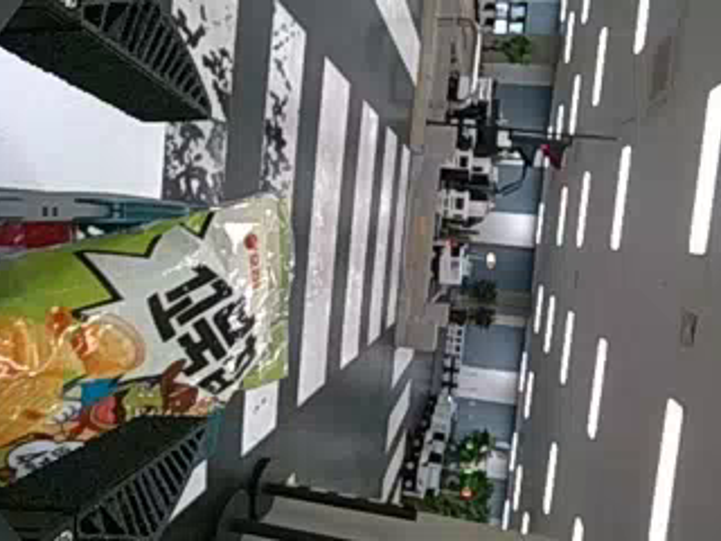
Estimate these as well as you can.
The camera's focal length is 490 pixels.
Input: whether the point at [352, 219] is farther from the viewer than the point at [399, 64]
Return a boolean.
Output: false
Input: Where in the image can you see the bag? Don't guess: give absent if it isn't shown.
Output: [145, 305]
